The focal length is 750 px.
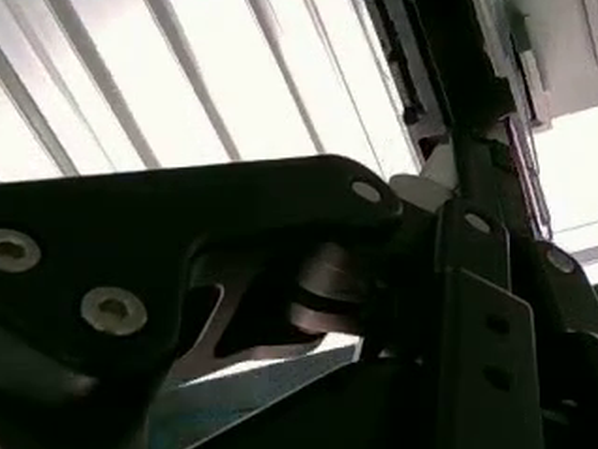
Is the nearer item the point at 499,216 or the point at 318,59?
the point at 499,216

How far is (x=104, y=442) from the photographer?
0.254 ft

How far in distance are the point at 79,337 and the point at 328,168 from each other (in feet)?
0.17

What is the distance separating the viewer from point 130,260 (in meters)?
0.09

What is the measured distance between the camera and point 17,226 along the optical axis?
0.276 feet

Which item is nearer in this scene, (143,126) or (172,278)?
(172,278)

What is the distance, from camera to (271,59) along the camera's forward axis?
1.056 ft

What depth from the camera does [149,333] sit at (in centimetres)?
7.8

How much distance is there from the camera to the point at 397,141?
333 mm

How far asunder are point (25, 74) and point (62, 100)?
18 millimetres

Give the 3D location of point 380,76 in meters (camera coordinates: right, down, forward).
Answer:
(0.035, -0.064, 0.317)

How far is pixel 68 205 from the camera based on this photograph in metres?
0.09

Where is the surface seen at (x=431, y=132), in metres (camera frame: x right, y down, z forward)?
(0.029, -0.020, 0.159)

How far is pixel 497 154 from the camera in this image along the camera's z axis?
0.488 feet

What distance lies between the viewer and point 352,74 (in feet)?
1.05

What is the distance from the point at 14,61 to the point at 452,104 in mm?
247

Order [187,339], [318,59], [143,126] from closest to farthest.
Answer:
1. [187,339]
2. [318,59]
3. [143,126]

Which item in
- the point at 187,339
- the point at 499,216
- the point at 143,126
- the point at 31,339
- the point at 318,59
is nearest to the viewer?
the point at 31,339

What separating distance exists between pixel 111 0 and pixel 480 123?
214 millimetres

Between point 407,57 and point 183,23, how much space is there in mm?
189

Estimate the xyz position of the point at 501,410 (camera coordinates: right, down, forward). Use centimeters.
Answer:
(2.1, 2.0, 7.7)

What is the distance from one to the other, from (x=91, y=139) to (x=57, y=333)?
0.30 meters
